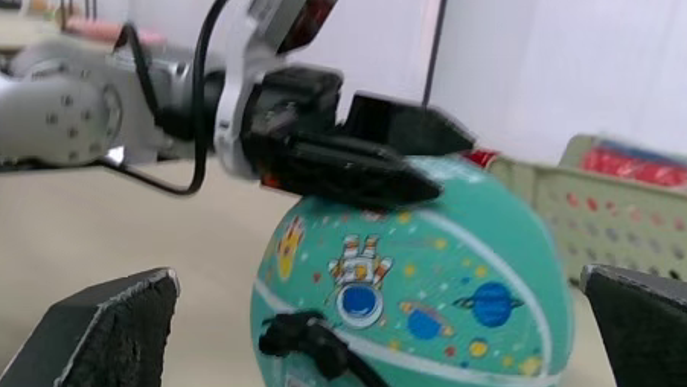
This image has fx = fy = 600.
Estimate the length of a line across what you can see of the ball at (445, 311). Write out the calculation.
True size ≈ 15.1 cm
Opposite edges: (264, 378), (560, 269)
Apparent size = √((560 - 264)² + (378 - 269)²) = 315 px
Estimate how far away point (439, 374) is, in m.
0.252
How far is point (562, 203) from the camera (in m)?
0.562
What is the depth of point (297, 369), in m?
0.274
